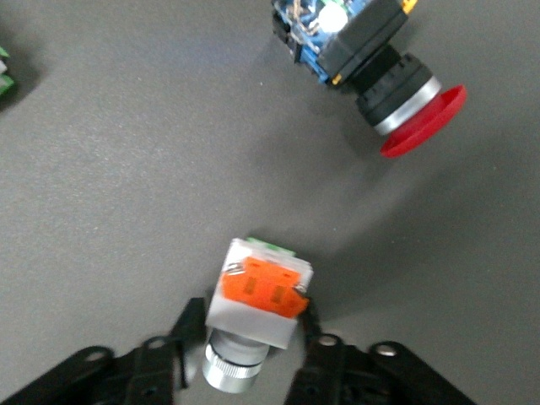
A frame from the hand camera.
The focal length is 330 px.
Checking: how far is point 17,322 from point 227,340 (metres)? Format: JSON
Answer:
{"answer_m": 0.112}
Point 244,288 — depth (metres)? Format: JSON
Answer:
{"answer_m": 0.132}
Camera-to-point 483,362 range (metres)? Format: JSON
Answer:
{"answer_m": 0.174}
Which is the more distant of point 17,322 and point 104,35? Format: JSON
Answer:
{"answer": "point 17,322"}
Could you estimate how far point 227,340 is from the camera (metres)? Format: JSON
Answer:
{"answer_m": 0.138}
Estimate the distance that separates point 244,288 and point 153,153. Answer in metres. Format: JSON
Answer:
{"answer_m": 0.074}
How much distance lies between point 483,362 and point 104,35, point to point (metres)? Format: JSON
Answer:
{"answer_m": 0.247}
